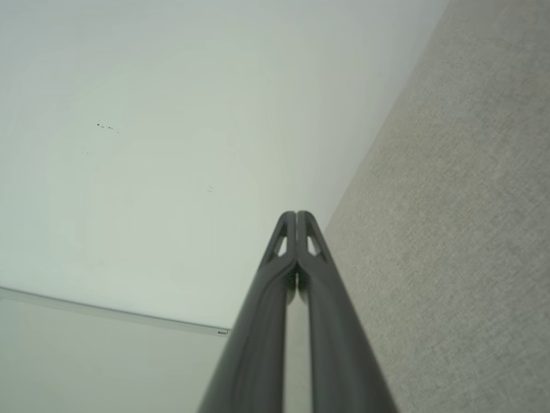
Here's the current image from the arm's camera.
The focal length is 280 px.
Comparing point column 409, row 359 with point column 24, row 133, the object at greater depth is point column 24, row 133.
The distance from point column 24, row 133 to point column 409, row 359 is 0.885 meters.
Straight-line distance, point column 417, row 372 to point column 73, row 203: 0.884 meters.
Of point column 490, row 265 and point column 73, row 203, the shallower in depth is point column 490, row 265.
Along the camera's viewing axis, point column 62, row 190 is 0.759 meters out.
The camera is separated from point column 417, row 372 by 0.196 meters.
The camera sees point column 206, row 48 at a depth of 0.537 meters.
